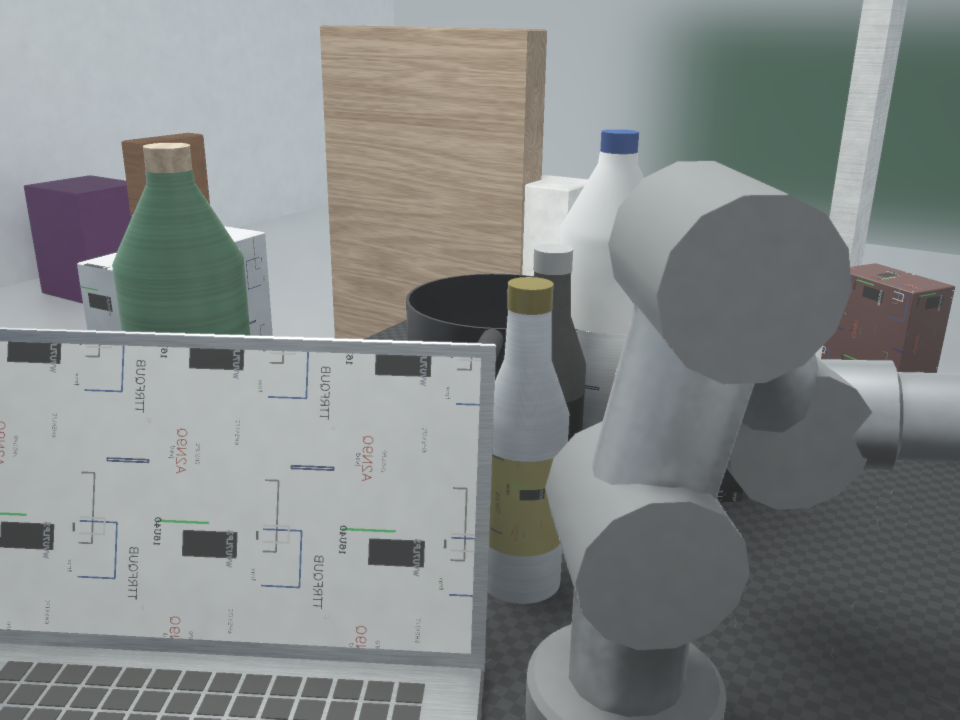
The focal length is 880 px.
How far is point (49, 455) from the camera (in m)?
0.571
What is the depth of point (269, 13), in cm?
488.3
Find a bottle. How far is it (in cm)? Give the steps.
Location: (526, 451)
Opposite edges: (524, 603), (536, 278)
Span in the image = √((536 - 524)² + (603 - 278)²) = 325 px
True span ≈ 23.5 cm
Depth = focal length · true span / span in the image = 880 · 23.5 / 325 = 63.6 cm
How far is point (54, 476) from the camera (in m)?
0.570
